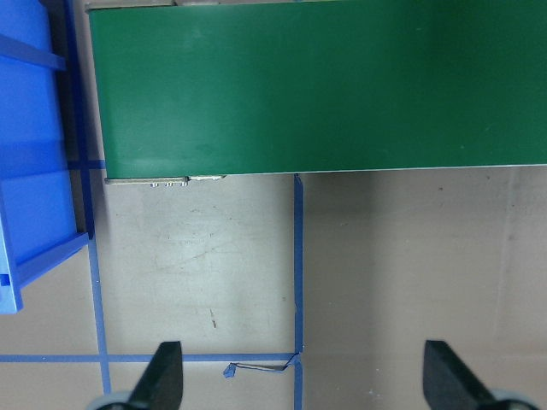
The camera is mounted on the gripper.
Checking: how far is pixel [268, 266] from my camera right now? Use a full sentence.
The distance between the lens and pixel [268, 266] is 46.4 centimeters.

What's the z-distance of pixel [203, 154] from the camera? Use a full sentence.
In this image, the depth of pixel [203, 154] is roughly 37.3 centimeters.

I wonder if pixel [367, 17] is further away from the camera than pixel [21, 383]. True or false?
False.

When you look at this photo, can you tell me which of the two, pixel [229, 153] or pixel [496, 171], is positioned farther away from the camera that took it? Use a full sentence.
Depth comparison of pixel [229, 153] and pixel [496, 171]: the farther is pixel [496, 171].

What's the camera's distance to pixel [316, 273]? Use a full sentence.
Along the camera's viewing axis, pixel [316, 273] is 46.6 centimeters out.

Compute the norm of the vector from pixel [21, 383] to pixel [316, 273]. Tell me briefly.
Straight-line distance, pixel [21, 383] to pixel [316, 273]: 39.4 centimeters.

